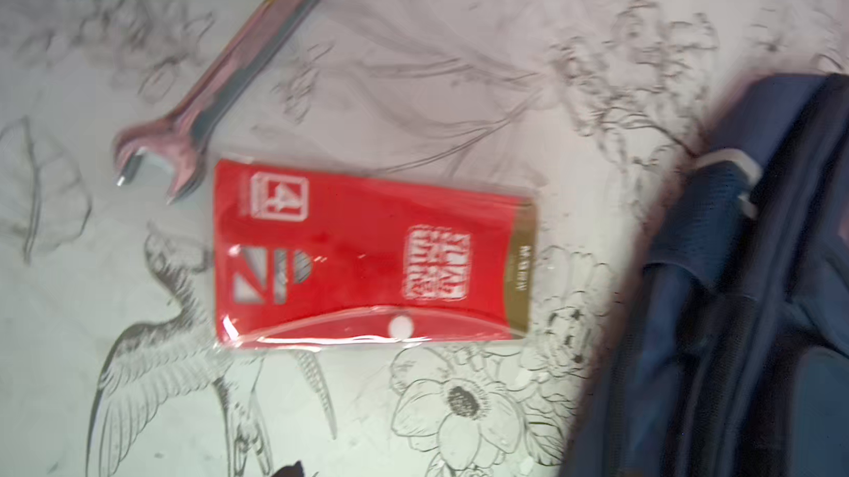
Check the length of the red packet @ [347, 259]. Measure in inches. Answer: 6.3
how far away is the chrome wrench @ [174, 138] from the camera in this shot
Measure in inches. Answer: 5.8
